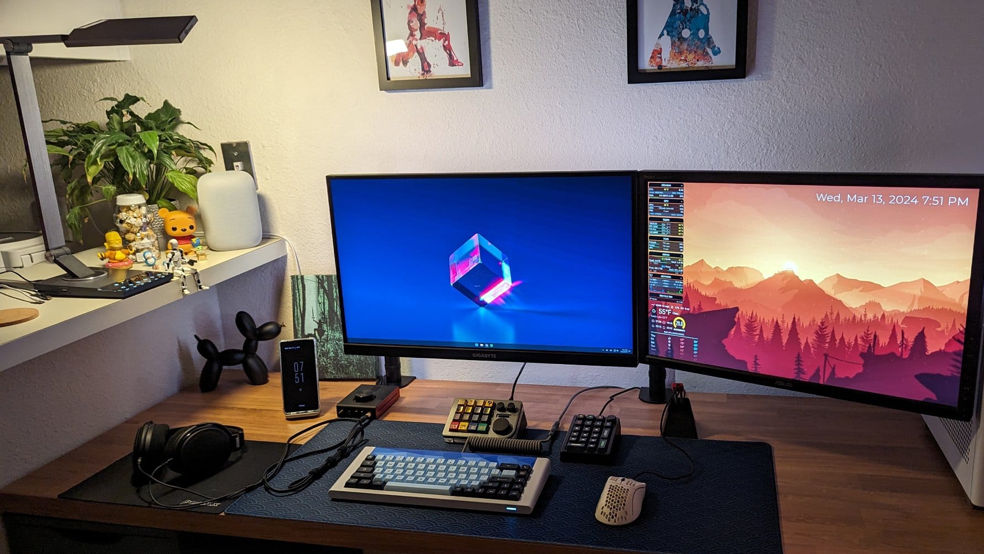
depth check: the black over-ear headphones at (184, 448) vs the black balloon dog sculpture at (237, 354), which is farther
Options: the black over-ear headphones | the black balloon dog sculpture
the black balloon dog sculpture
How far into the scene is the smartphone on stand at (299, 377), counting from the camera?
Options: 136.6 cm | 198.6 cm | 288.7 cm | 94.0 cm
198.6 cm
